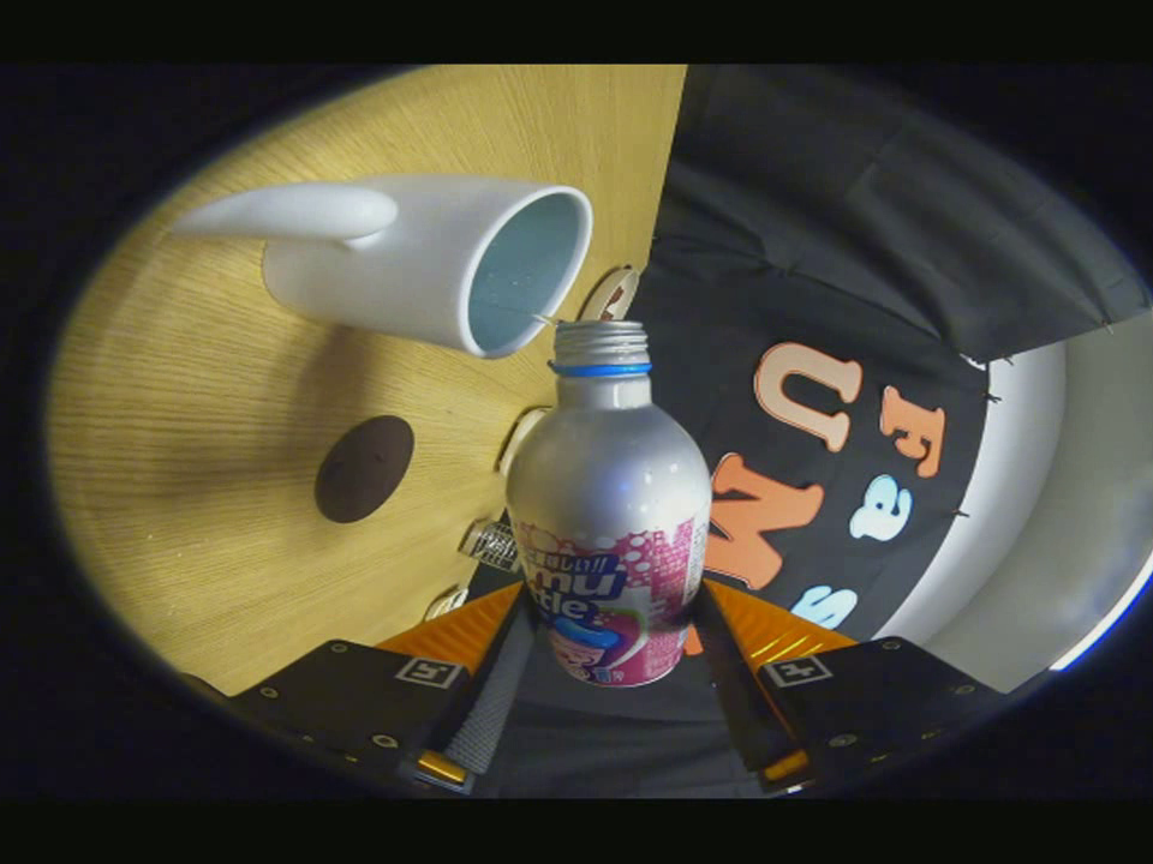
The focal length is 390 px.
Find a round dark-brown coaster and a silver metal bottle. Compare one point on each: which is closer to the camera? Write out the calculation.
Round dark-brown coaster: at (364, 468), depth ≈ 26.6 cm
Silver metal bottle: at (609, 504), depth ≈ 10.4 cm
Comparison: 10.4 < 26.6
Closer: silver metal bottle
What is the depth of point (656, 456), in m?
0.109
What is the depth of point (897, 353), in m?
0.752
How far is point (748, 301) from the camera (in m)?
0.822
